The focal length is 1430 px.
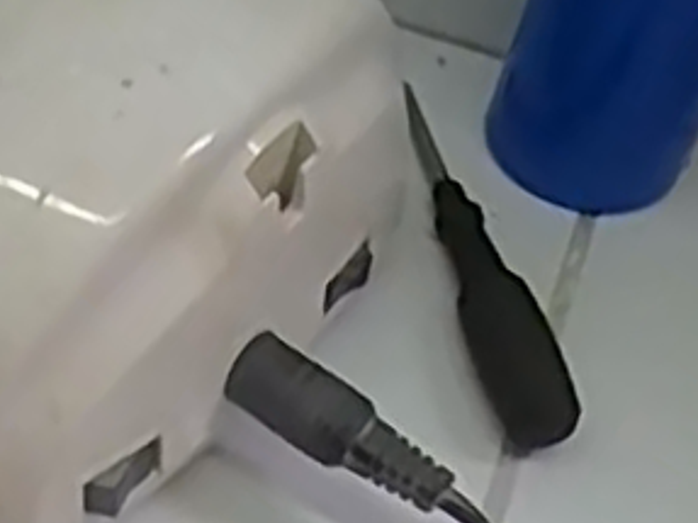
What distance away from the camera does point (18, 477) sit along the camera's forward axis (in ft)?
0.81

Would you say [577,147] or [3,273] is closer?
[3,273]

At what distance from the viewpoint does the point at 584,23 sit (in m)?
0.34

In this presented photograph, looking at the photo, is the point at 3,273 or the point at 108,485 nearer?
the point at 3,273

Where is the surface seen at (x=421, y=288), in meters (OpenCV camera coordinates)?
(0.016, 0.006, 0.339)

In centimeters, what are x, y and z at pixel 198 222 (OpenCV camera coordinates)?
(-2.7, -0.7, 25.5)

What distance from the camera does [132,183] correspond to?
0.25 metres

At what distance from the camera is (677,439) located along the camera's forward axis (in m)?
0.33

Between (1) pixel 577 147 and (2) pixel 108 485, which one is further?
(1) pixel 577 147

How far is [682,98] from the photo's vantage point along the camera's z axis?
35.5 centimetres

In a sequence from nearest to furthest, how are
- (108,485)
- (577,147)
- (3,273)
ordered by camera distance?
(3,273), (108,485), (577,147)

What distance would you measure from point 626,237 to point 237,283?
0.435ft

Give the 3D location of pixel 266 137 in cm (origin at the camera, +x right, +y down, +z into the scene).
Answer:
(-1.5, -2.3, 26.4)

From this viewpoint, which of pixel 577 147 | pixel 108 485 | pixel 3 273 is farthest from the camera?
pixel 577 147

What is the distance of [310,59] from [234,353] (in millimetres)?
58

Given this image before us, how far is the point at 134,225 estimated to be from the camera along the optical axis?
24.8 cm

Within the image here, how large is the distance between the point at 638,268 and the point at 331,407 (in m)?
0.12

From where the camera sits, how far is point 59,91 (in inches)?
9.84

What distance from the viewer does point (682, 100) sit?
1.164ft

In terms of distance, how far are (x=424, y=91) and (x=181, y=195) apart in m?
0.14

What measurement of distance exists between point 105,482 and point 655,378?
0.449ft

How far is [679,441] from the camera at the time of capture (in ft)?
1.07

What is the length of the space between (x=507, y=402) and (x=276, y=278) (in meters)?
0.06
